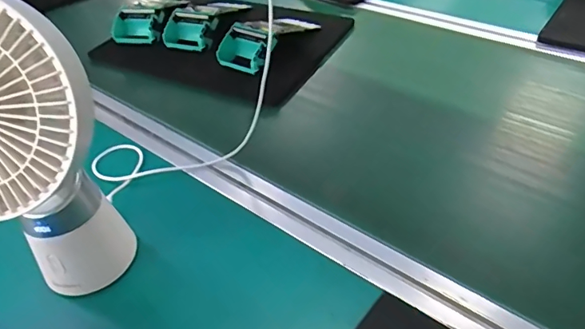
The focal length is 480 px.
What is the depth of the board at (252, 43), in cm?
70.1
